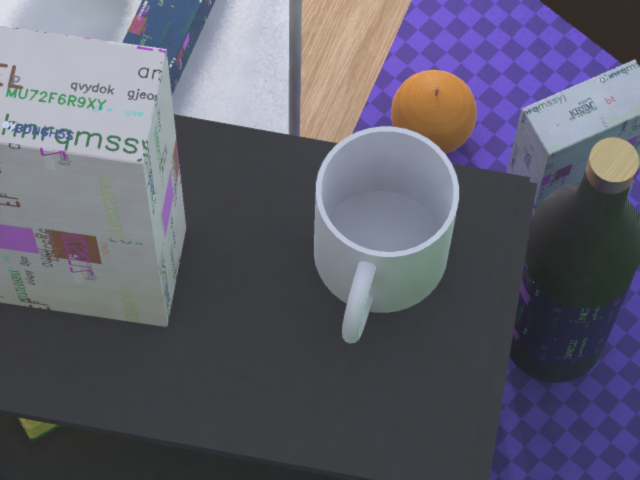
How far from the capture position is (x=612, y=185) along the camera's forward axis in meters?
1.23

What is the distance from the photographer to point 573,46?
1.60 metres

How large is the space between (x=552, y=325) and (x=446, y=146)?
0.20 metres

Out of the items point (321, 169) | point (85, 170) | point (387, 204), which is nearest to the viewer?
point (85, 170)

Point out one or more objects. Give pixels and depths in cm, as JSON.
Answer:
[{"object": "mug", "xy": [383, 213], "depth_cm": 121.0}]

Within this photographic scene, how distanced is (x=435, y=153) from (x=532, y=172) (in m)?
0.29

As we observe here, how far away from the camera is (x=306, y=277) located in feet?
3.93

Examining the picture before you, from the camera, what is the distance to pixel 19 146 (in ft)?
3.22

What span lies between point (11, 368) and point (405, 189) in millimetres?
254

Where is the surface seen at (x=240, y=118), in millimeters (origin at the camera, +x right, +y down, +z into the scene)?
(-61, -94, 1564)

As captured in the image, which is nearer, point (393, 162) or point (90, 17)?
point (393, 162)

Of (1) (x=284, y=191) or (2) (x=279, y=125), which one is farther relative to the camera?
(2) (x=279, y=125)

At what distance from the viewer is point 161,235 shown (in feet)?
3.59

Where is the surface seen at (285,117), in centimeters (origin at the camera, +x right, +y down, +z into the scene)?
(-2.7, -9.4, 156.5)

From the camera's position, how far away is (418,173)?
1.18 meters

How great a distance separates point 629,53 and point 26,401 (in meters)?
1.17

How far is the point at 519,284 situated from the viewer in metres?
1.20

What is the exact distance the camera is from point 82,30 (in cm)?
159.2
